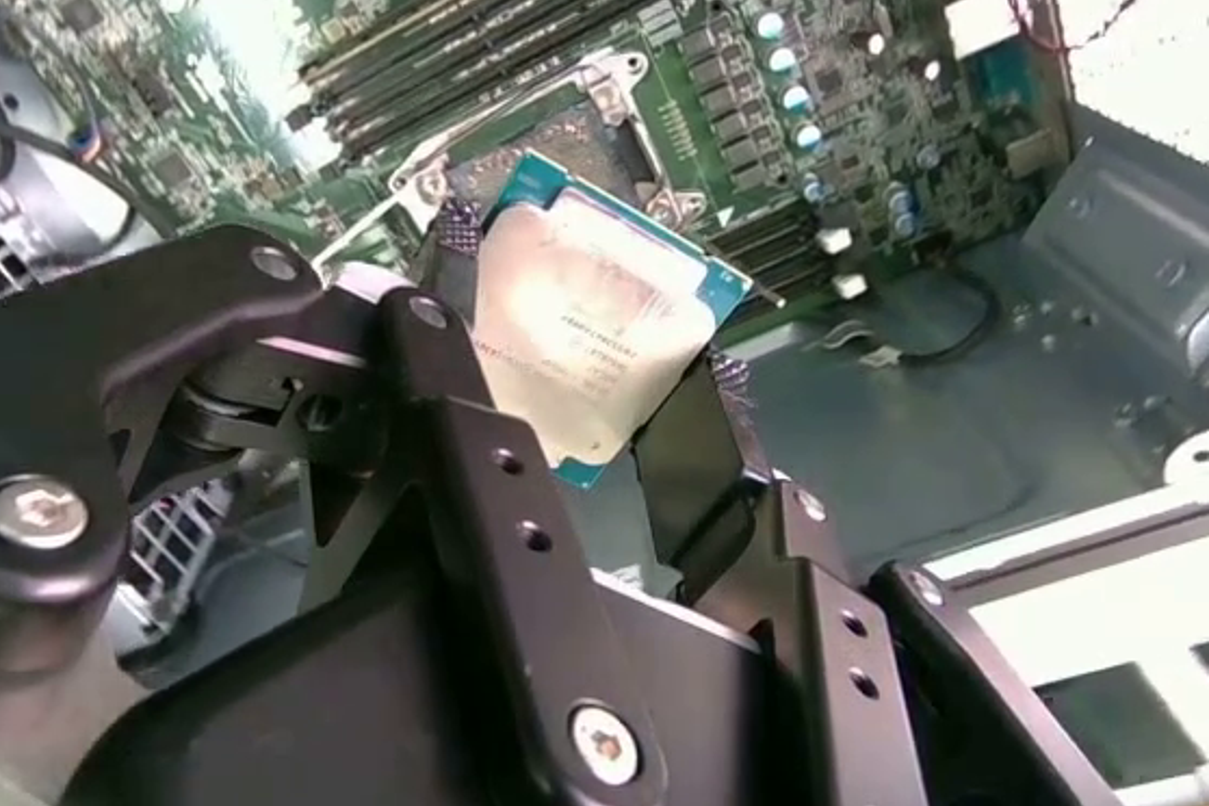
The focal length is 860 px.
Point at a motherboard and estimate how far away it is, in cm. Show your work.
Position in the image: (315, 59)
Edge pixels: (61, 94), (1038, 94)
Apparent span = 1038 − 61 = 977 px
Actual span ≈ 33.8 cm
Distance from the camera = focal length × actual span / apparent span = 860 × 33.8 / 977 = 29.8 cm
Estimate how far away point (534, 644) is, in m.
0.067
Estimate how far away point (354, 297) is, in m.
0.117
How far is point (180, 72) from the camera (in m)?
0.303
